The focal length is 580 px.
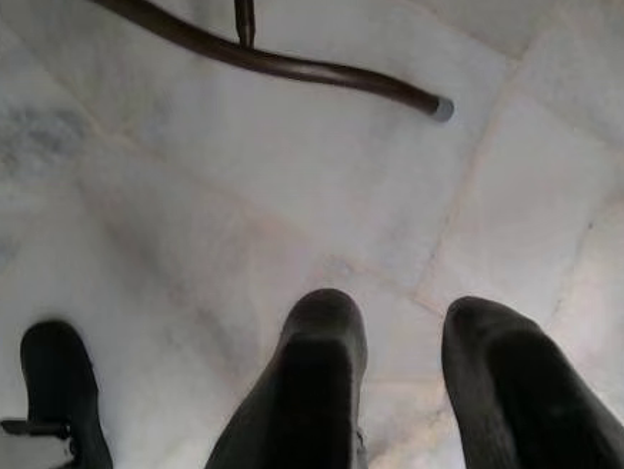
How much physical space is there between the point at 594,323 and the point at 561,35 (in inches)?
13.25

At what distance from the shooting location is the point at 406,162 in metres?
0.66

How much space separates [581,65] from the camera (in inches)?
26.19

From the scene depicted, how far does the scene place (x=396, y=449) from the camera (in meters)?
0.62

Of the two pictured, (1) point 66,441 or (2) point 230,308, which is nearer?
(1) point 66,441

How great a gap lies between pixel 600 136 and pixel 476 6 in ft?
0.69

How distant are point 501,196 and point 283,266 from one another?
0.857 feet

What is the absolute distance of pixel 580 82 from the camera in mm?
663

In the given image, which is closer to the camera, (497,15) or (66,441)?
(66,441)

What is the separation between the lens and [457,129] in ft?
2.17

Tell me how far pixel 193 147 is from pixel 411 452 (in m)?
0.42

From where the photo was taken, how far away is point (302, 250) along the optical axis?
2.150 feet

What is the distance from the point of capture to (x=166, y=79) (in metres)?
0.68

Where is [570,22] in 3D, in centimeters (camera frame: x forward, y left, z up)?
(67.2, -30.3, 24.7)

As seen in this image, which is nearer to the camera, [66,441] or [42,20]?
[66,441]

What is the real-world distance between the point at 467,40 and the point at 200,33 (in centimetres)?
33.0

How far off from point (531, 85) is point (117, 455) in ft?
2.07

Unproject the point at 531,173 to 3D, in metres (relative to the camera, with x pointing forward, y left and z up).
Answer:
(0.653, -0.252, 0.069)

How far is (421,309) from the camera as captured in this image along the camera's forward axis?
2.101 ft

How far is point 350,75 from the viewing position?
1.871ft

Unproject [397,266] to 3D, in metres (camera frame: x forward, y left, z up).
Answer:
(0.648, -0.097, -0.037)
